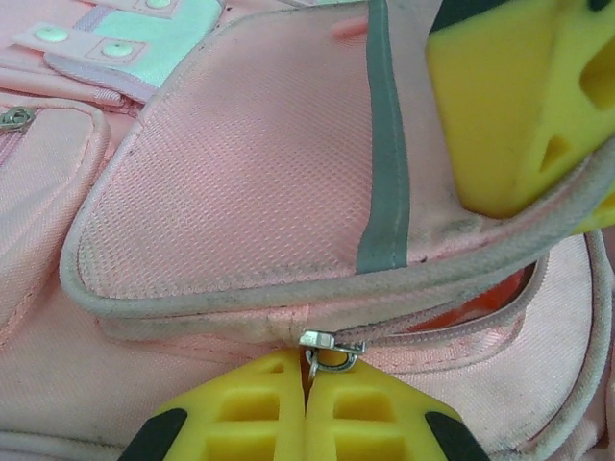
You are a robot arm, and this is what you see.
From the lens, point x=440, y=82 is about 0.070m away.
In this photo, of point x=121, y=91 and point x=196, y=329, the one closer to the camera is point x=196, y=329.
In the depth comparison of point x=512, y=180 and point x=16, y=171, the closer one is point x=512, y=180.
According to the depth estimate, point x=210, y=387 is 0.072m from the camera.
